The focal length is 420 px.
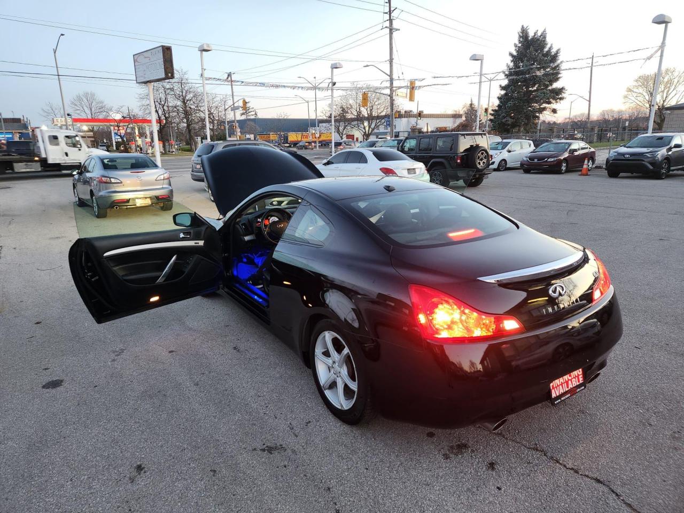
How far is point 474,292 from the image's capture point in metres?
2.08

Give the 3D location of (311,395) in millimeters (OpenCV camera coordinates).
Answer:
(-220, 996, 2984)

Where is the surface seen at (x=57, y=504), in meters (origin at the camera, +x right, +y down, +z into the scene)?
(-1.44, 1.25, 2.11)

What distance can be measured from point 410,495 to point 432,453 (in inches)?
13.4

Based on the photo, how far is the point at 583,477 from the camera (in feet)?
7.15

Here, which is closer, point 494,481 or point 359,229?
point 494,481

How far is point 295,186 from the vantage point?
3.34 meters

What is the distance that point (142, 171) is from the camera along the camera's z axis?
384 inches

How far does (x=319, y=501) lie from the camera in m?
2.10

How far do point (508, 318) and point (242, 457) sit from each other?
1.67m

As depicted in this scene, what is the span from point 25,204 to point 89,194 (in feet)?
13.6

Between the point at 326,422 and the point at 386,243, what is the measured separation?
1.23m

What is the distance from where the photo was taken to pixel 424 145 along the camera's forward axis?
50.0 feet

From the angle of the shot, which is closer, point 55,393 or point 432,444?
point 432,444

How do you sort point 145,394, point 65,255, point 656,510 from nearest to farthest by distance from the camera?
point 656,510, point 145,394, point 65,255

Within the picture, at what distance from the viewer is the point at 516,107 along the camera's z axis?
144 ft

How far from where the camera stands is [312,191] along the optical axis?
3.11 m

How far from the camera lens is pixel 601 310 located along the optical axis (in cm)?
238

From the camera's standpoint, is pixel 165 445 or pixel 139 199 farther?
pixel 139 199

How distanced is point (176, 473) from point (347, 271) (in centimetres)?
146

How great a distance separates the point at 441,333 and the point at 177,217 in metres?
2.63

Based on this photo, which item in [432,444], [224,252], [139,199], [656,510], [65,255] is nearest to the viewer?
[656,510]

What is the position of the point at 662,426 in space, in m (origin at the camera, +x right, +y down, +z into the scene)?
(1.95, 1.03, 2.53)
